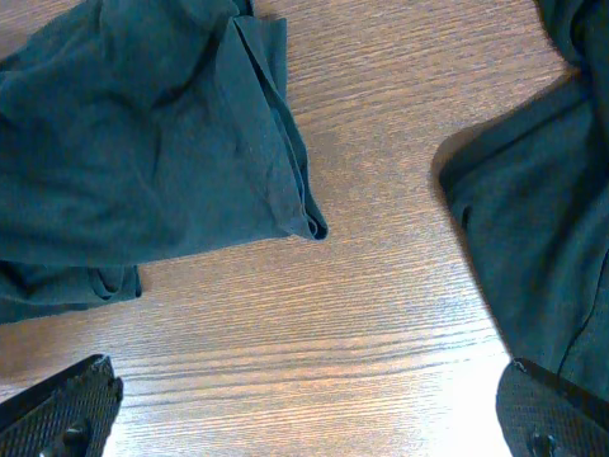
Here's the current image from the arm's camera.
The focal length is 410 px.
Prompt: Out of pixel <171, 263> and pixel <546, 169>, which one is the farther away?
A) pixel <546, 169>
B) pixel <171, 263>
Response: B)

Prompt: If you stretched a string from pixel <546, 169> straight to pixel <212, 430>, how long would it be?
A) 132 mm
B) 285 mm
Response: B)

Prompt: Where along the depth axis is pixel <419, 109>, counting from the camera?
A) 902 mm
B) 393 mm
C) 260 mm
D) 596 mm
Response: C)

